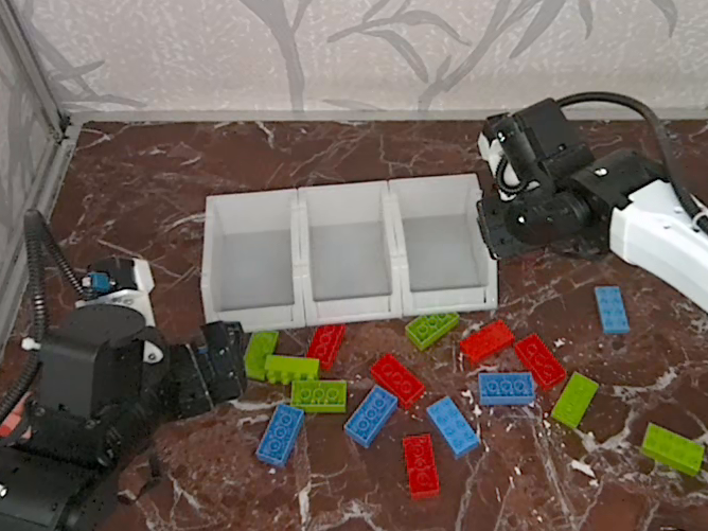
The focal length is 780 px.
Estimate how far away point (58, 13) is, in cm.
111.7
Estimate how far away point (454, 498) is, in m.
0.861
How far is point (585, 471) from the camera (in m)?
0.879
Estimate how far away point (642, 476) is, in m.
0.877
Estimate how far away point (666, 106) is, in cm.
126.6
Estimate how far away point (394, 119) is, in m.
1.244
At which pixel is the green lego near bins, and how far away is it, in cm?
(429, 330), 97.3 cm
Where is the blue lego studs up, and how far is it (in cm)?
(456, 431), 89.3 cm
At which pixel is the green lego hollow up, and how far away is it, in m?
(307, 397), 0.919 m
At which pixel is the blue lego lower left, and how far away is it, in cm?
(280, 439), 88.3 cm
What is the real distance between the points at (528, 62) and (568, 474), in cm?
61.1
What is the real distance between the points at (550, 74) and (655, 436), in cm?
56.7
